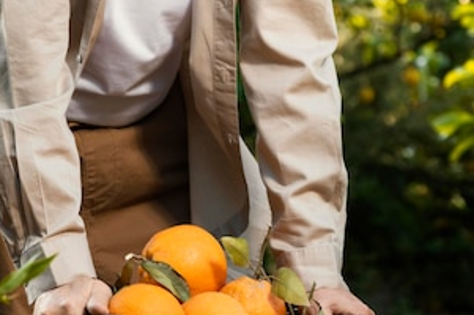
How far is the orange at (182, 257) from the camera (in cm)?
241.0
